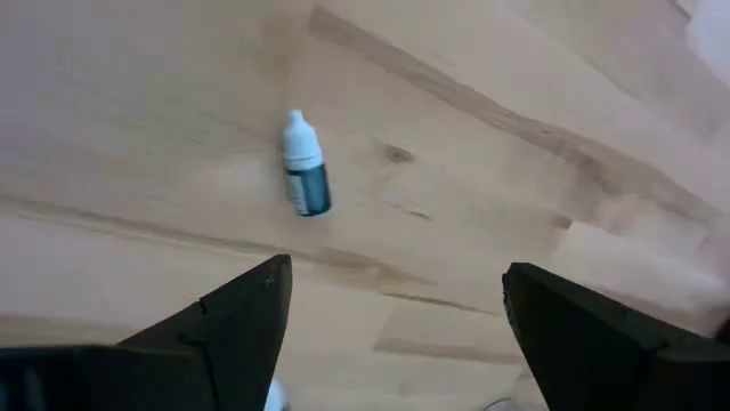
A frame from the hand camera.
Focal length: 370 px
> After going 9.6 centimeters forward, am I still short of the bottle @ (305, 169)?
no
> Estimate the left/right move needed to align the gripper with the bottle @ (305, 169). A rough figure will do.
left: 0.04 meters
